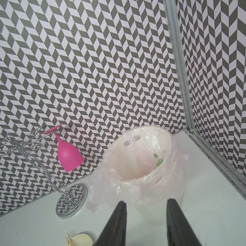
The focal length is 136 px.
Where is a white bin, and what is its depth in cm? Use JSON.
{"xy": [114, 149], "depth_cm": 40.9}
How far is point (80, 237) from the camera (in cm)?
47.7
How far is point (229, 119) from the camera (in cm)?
41.7
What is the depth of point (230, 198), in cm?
42.4
